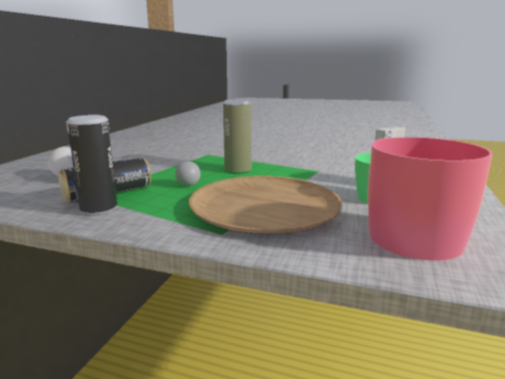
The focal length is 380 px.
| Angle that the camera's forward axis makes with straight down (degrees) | 71 |
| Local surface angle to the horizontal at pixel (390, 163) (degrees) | 90 |
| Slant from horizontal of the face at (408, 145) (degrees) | 90 |
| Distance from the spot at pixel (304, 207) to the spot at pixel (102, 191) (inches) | 11.2 |
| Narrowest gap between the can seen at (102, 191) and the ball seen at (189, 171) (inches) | 4.3 |
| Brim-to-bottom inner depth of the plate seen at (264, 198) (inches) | 0.5 |
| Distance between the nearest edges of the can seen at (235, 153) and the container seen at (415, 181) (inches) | 11.1 |
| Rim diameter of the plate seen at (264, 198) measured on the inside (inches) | 8.2 |
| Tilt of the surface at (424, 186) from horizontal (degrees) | 89 |
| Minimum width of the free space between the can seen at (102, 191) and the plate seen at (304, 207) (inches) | 4.2 |
